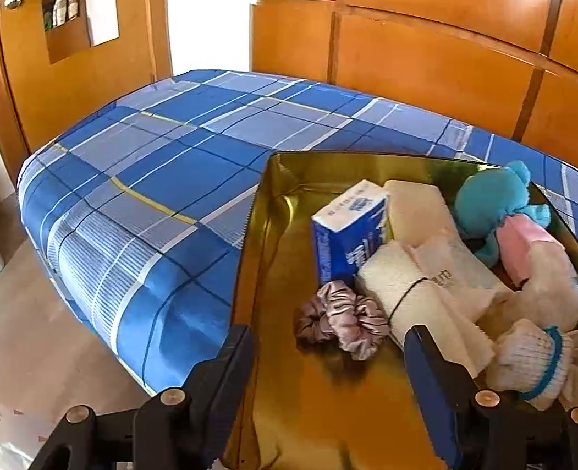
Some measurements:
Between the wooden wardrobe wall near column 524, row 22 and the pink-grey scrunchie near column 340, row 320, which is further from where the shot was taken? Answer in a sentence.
Of the two, the pink-grey scrunchie near column 340, row 320 and the wooden wardrobe wall near column 524, row 22, the farther is the wooden wardrobe wall.
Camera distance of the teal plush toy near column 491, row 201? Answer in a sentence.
In this image, the depth of the teal plush toy near column 491, row 201 is roughly 25.5 cm.
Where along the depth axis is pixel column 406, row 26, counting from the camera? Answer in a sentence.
Pixel column 406, row 26 has a depth from the camera of 49.0 cm.
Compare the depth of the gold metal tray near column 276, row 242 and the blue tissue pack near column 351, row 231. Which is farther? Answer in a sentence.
Given the gold metal tray near column 276, row 242 and the blue tissue pack near column 351, row 231, the farther one from the lens is the gold metal tray.
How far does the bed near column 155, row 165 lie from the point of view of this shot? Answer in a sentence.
In camera coordinates, the bed near column 155, row 165 has a depth of 40.0 cm.
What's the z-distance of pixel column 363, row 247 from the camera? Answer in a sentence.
Pixel column 363, row 247 lies at roughly 21.5 cm from the camera.
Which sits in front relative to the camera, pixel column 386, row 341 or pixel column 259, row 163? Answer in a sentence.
Comparing pixel column 386, row 341 and pixel column 259, row 163, the smaller distance from the camera belongs to pixel column 386, row 341.
